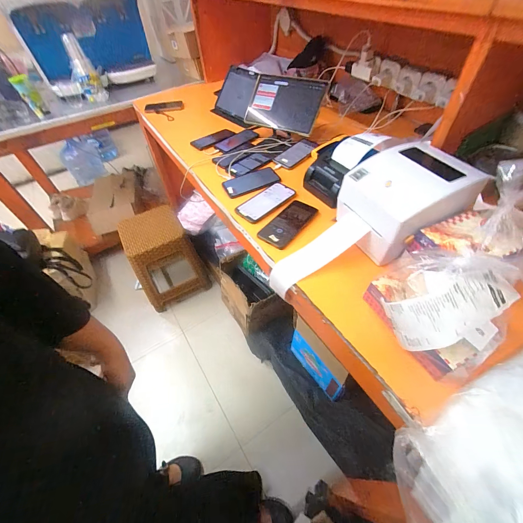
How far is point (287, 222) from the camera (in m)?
0.66
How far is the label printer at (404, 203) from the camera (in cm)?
55.6
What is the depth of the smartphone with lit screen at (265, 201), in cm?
71.8
